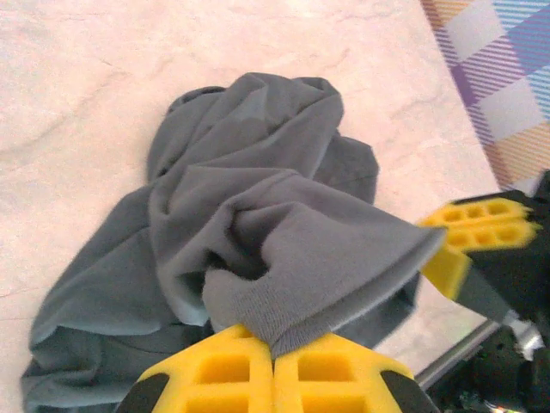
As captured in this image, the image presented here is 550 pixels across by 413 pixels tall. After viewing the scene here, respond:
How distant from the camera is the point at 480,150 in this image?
1.985ft

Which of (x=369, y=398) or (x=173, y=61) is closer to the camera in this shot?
(x=369, y=398)

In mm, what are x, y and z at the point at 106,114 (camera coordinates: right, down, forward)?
(-161, -92, 332)

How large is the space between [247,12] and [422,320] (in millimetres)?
469

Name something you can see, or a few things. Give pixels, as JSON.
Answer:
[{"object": "t-shirt", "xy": [258, 163]}]

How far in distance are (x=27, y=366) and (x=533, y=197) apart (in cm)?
37.4

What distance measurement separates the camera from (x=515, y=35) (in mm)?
591

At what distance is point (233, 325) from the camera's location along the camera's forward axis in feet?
0.284

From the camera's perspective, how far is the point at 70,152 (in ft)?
1.012

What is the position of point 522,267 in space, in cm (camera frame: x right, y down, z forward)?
(12.5, 2.9, 16.5)

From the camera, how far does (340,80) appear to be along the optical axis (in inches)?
19.27

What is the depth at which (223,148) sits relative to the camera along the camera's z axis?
0.298 m

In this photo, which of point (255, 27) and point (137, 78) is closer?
point (137, 78)

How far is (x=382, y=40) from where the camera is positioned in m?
0.557

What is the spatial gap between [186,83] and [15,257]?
23.8cm

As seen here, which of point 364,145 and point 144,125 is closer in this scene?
point 144,125

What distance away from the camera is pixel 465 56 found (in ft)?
2.183

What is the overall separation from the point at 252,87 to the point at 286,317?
11.44 inches
